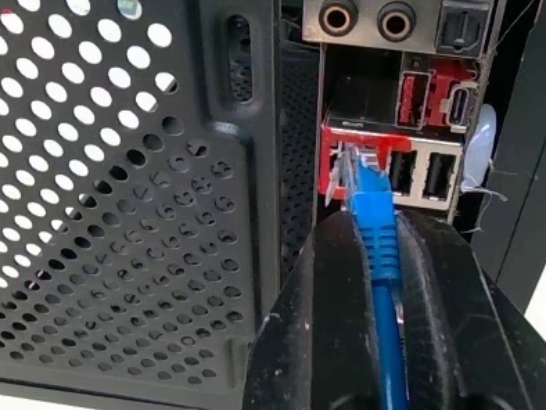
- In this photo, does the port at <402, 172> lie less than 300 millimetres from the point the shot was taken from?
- Yes.
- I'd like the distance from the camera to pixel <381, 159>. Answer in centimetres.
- The camera is 11.9 centimetres from pixel <381, 159>.
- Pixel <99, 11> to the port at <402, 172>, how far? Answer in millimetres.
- Somewhere around 72 millimetres.
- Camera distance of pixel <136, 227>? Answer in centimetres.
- 14.3 centimetres from the camera.
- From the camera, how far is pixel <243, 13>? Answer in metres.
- Roughly 0.103 metres.
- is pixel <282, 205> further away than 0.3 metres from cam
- No.
